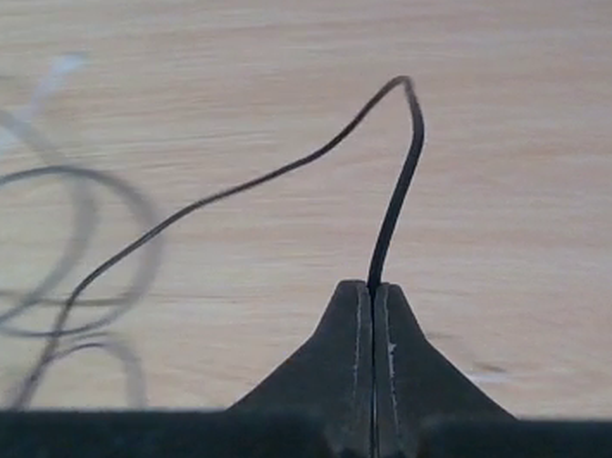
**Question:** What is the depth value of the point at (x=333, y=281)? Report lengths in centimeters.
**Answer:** about 37.6 cm

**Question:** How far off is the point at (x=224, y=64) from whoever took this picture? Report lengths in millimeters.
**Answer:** about 398 mm

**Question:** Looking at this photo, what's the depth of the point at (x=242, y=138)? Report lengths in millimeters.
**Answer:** about 391 mm

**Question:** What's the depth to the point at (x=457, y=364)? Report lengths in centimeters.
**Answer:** about 36.5 cm

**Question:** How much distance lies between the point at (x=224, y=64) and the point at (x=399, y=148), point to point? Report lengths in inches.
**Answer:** about 4.4 in

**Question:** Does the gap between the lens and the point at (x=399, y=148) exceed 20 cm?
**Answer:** yep

